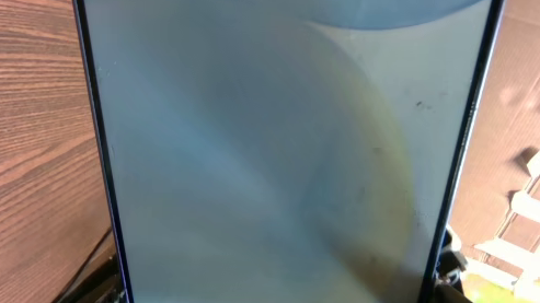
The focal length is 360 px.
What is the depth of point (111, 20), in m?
0.07
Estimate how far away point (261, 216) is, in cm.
8.1
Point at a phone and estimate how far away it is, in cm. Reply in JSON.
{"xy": [285, 83], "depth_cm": 7.0}
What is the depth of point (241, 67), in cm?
6.9
